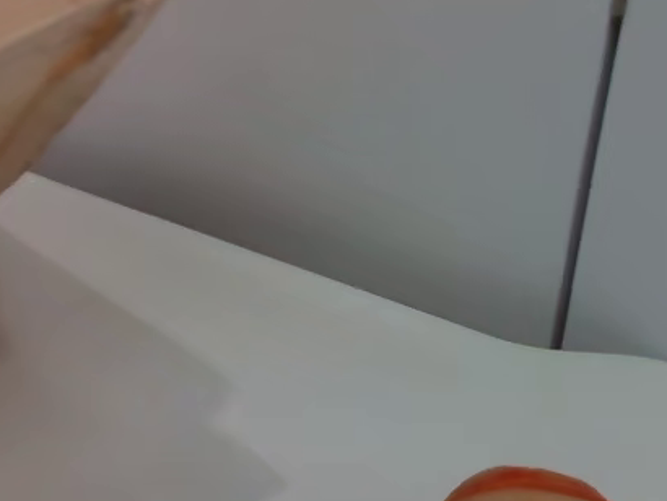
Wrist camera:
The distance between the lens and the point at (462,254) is 15.8 in.
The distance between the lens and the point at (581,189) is 14.2 in.
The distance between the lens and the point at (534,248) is 15.0 in.
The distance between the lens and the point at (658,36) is 12.9 in.
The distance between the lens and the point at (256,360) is 13.1 in.
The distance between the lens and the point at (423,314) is 14.6 in.
